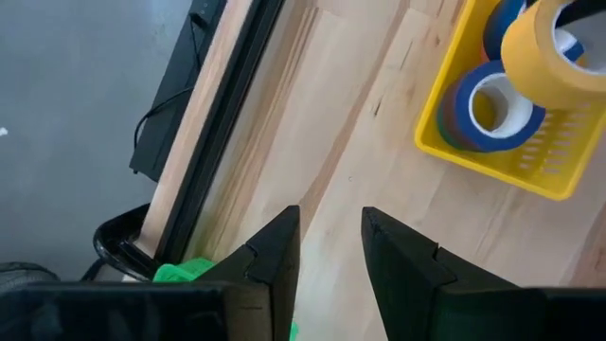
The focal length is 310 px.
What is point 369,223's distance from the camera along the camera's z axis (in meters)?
0.095

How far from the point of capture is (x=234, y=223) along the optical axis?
27.7cm

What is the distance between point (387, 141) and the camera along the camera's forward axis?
263 mm

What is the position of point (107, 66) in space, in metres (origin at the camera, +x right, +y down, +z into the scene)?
(-0.734, -0.395, 1.125)

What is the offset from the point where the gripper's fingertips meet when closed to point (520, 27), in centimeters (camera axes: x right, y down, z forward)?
(10.2, -9.5, 4.9)

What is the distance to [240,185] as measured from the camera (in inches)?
10.74

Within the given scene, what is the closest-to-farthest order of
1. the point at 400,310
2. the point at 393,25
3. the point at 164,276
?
the point at 400,310 → the point at 164,276 → the point at 393,25

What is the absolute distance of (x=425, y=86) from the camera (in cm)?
25.6

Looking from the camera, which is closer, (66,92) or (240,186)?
(240,186)

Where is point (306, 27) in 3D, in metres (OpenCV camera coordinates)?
(0.001, -0.122, 0.256)

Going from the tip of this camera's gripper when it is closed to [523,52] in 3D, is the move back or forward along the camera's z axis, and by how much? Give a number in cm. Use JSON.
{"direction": "forward", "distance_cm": 4.7}

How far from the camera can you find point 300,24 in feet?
0.839

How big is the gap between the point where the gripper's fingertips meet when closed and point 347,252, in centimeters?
17.5

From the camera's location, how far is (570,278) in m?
0.267

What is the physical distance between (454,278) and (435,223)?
0.225 meters

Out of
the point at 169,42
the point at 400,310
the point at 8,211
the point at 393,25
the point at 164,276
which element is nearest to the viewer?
the point at 400,310

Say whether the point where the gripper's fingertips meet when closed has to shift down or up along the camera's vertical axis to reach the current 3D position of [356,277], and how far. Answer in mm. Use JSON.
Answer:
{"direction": "down", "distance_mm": 75}

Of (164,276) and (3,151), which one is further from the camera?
(3,151)

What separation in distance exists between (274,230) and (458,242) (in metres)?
0.238

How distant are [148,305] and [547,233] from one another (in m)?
0.326

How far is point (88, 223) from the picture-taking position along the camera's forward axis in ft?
3.931

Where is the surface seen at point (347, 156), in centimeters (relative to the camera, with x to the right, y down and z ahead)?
(3.6, -1.4, 26.6)

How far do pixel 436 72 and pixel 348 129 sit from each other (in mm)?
86

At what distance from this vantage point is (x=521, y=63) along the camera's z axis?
0.160m

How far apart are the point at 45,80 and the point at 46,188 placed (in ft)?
1.363

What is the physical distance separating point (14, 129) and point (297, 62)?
1.449 m

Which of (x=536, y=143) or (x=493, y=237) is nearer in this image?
(x=536, y=143)
